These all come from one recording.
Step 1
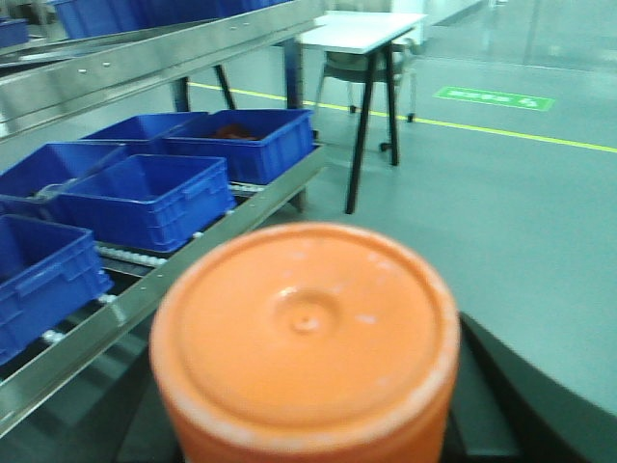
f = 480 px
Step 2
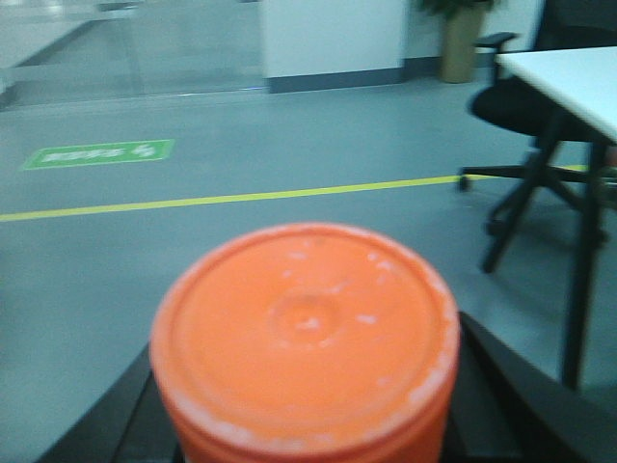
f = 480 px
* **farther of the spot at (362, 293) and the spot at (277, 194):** spot at (277, 194)
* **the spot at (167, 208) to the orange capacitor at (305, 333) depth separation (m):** 2.04
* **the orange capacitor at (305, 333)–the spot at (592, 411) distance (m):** 0.04
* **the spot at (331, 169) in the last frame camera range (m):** 2.37
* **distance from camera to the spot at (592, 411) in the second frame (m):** 0.07
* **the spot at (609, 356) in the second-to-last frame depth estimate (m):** 1.39
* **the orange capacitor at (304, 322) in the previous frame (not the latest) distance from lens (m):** 0.08
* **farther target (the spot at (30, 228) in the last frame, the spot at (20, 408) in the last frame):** spot at (30, 228) in the last frame
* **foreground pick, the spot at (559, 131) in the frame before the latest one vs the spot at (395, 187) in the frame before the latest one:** spot at (395, 187) in the frame before the latest one
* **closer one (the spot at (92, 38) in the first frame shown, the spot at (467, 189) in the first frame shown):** spot at (92, 38) in the first frame shown
